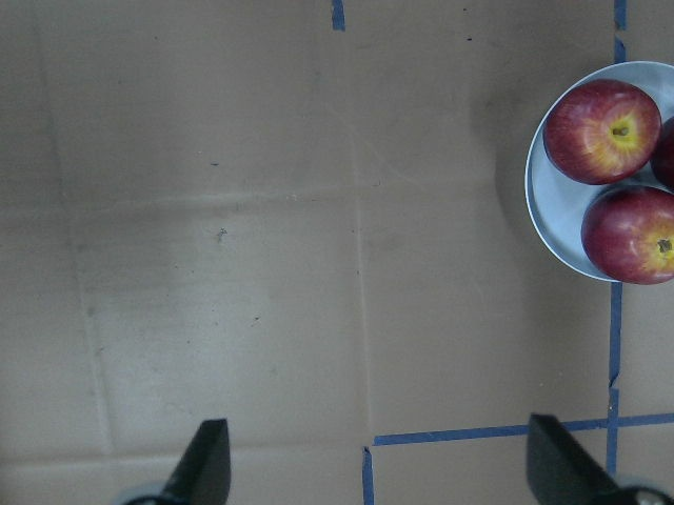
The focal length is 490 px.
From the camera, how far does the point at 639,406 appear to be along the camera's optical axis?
18.35 inches

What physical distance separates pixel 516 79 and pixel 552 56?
3.5 centimetres

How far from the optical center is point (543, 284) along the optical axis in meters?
0.445

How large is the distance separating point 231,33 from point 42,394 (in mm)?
370

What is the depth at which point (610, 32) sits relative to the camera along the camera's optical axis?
410mm

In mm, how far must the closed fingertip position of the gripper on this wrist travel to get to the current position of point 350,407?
315

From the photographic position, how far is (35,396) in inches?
17.98

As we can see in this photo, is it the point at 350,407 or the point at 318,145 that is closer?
the point at 318,145

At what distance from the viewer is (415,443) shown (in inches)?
18.47

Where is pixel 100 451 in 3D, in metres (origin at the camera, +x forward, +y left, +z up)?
(0.467, 0.228, -0.191)

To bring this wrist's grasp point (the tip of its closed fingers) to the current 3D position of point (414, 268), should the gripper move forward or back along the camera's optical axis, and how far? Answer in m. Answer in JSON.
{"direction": "forward", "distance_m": 0.281}

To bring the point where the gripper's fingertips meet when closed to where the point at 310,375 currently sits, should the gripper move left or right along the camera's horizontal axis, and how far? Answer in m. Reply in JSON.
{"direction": "left", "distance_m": 0.039}

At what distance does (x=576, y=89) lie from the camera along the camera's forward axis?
0.370m

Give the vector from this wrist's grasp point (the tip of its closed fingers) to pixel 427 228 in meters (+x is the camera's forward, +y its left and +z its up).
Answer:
(0.275, -0.066, 0.079)

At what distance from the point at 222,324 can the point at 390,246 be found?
168 millimetres

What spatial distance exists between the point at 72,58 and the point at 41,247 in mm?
166

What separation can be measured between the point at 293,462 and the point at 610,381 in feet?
1.020

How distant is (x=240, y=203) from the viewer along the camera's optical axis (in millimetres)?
430

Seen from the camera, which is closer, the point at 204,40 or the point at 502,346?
the point at 204,40

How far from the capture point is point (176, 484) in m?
0.111

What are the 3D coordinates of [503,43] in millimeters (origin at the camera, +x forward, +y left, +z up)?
(411, -138, 176)

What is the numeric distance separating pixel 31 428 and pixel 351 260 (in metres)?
0.344

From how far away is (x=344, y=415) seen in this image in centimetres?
46.3

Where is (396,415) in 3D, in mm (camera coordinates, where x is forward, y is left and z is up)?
(464, -54, -154)

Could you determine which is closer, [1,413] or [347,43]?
[347,43]
